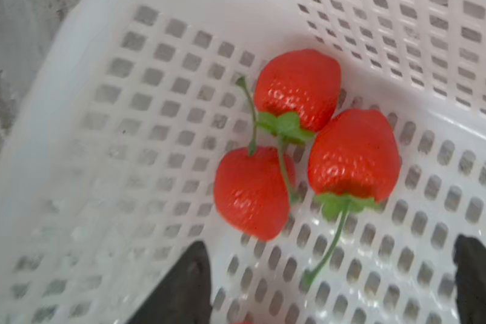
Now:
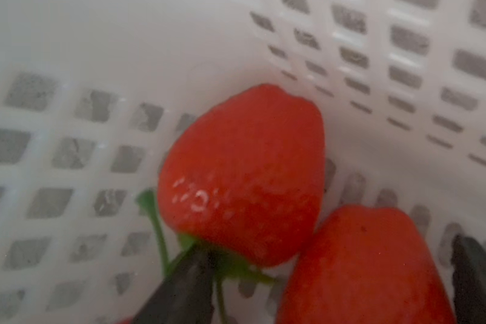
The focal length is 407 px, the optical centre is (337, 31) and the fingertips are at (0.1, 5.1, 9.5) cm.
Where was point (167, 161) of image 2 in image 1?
[257, 80]
